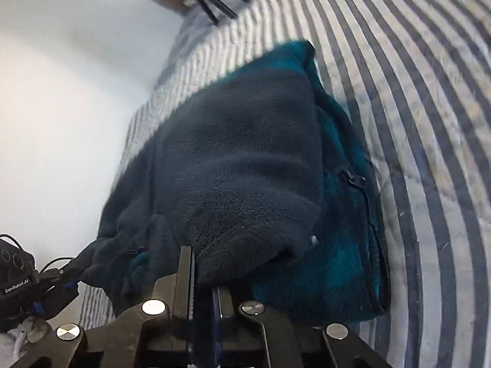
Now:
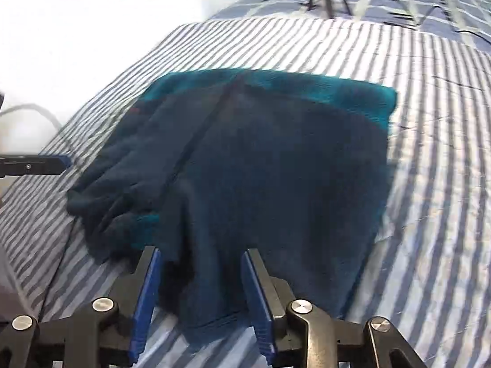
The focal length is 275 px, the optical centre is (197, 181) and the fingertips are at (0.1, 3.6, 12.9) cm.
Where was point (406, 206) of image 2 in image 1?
[387, 134]
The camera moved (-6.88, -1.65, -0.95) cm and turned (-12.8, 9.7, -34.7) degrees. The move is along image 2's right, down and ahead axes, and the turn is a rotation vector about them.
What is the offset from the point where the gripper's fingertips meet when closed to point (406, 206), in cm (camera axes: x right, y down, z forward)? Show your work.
Same point in image 1: (387, 134)
Lens distortion: too large to triangulate
Depth by eye: about 19.0 cm
Right of the camera: about 18.4 cm
Down from the camera: about 2.2 cm
Offset = (right, down, depth) - fingertips = (18.4, 2.2, 19.0) - (0.1, 3.6, 12.9) = (18.3, -1.4, 6.1) cm
Is that point where the fingertips would close? no
